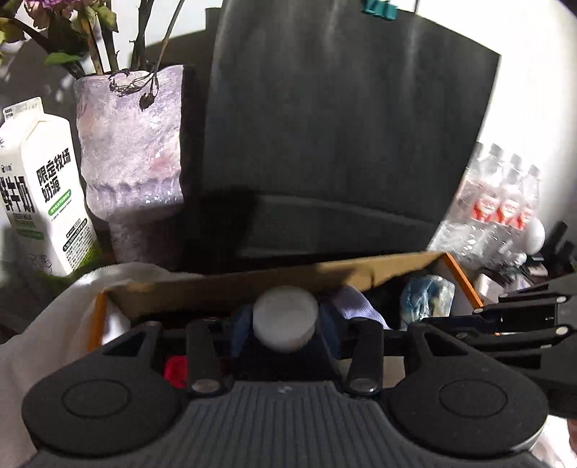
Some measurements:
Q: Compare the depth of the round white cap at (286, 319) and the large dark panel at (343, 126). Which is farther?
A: the large dark panel
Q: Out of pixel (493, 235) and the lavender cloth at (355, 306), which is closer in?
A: the lavender cloth at (355, 306)
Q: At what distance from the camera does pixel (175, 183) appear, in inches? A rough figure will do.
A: 9 in
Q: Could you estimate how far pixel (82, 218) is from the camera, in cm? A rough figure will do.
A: 23 cm
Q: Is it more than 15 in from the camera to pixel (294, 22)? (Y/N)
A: N
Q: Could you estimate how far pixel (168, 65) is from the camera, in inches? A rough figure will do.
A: 7 in
